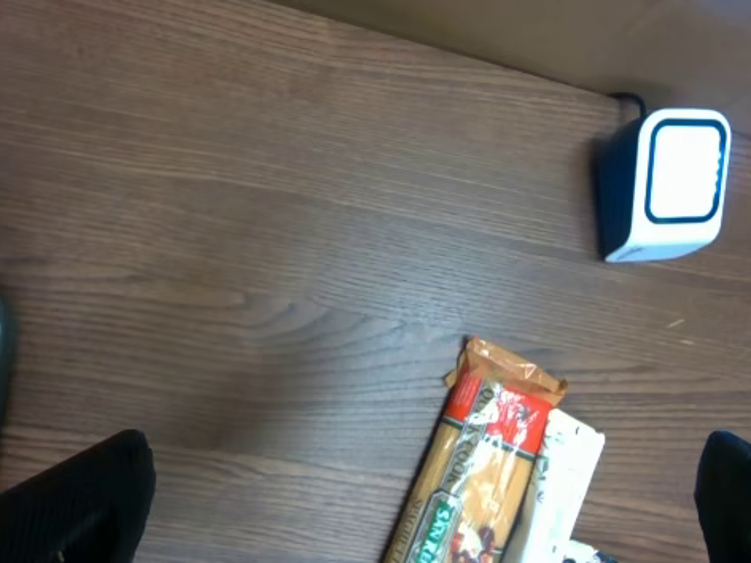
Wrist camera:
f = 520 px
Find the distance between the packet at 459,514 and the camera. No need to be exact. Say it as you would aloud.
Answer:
Forty centimetres
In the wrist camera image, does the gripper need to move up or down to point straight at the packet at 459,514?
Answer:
Down
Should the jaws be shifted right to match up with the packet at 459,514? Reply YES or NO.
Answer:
YES
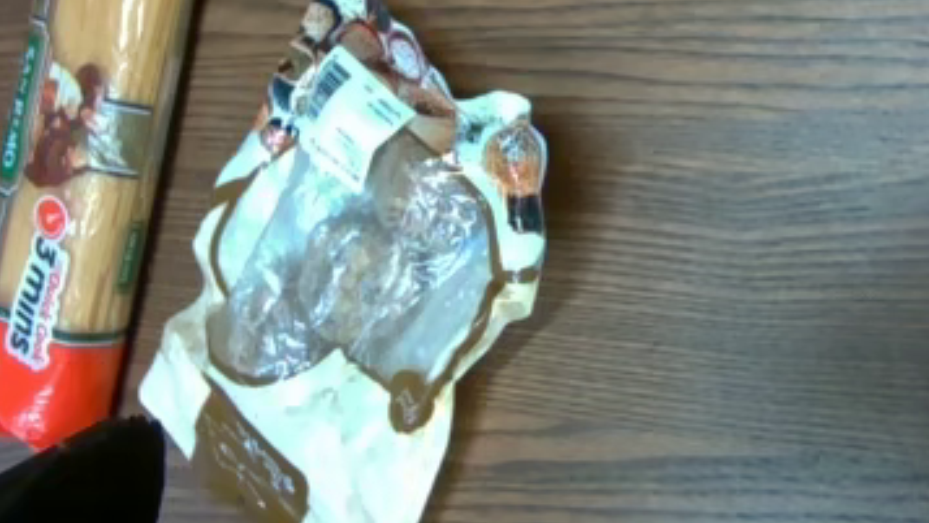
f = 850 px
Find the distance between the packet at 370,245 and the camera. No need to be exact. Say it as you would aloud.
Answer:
Thirty centimetres
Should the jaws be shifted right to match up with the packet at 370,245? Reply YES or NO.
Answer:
NO
